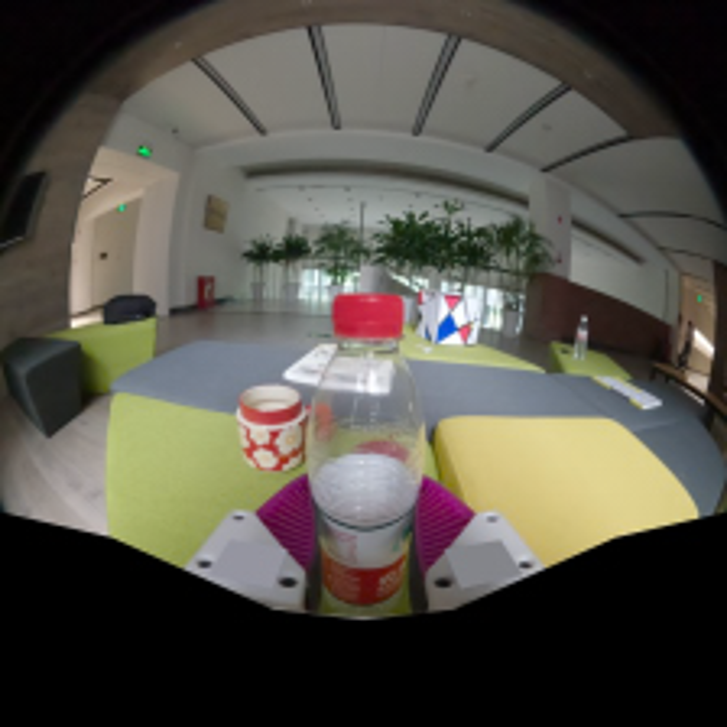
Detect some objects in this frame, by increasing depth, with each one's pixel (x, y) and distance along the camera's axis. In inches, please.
1. red floral cup: [271, 420], 12.2 in
2. colorful patterned box: [446, 316], 43.2 in
3. green potted plant: [520, 248], 143.9 in
4. red fire extinguisher box: [206, 283], 177.5 in
5. green potted plant: [290, 251], 224.4 in
6. green potted plant: [261, 251], 226.2 in
7. green potted plant: [339, 248], 231.4 in

